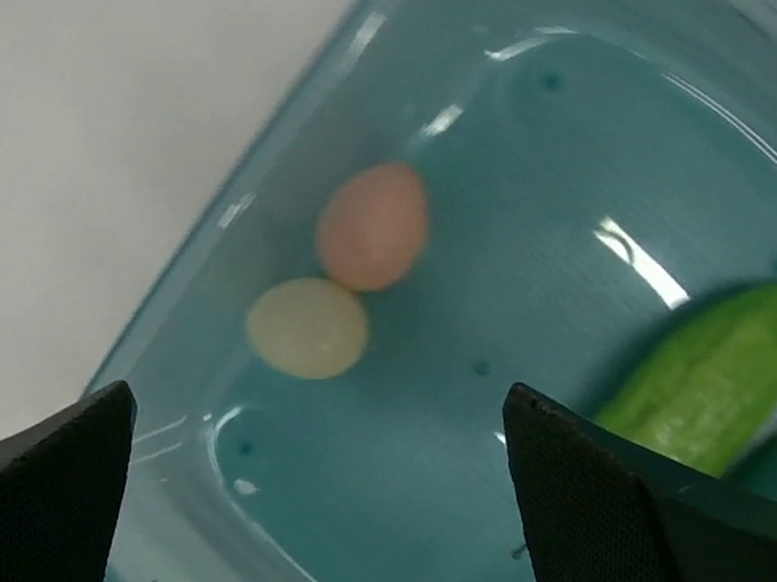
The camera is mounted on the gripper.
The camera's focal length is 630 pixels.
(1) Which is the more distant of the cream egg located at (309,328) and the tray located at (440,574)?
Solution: The tray.
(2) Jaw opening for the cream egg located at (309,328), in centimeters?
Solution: 5.7 centimeters.
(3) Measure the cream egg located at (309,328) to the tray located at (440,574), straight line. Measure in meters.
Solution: 0.149 meters.
